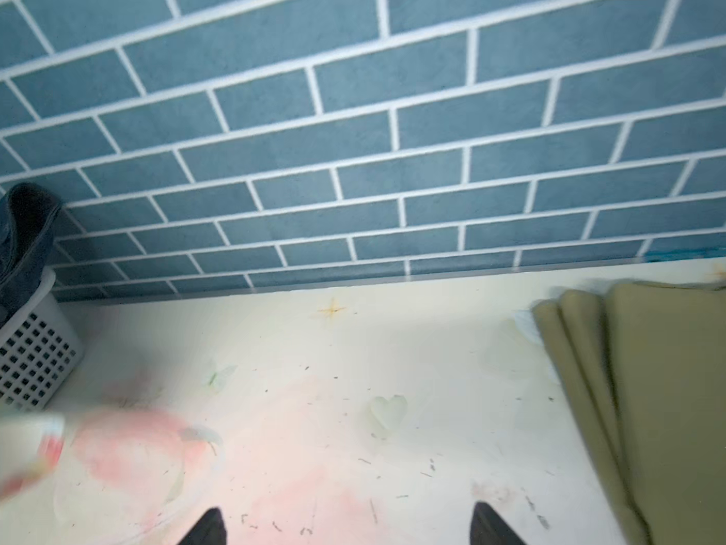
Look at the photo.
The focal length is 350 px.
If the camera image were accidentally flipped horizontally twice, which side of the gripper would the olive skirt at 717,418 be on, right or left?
right
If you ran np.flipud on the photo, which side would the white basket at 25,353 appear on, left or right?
left
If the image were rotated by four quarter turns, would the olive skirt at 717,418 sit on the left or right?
right
